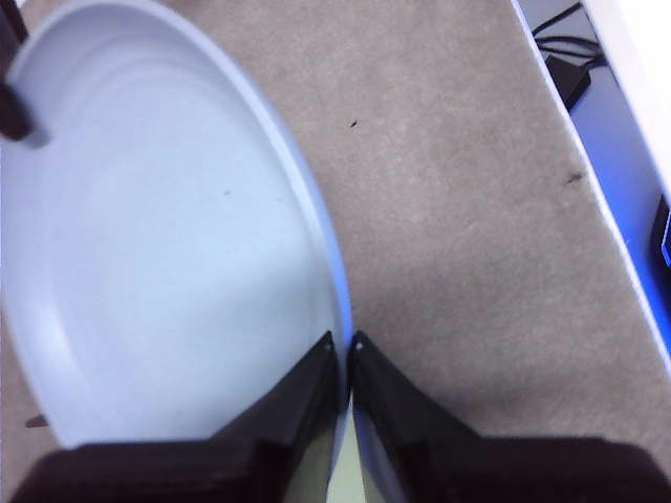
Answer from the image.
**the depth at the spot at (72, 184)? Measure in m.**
~0.185 m

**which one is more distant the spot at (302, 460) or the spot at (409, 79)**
the spot at (409, 79)

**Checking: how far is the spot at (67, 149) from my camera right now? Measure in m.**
~0.179 m

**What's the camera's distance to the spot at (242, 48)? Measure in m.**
~0.445 m

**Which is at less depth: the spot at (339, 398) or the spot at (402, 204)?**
the spot at (339, 398)

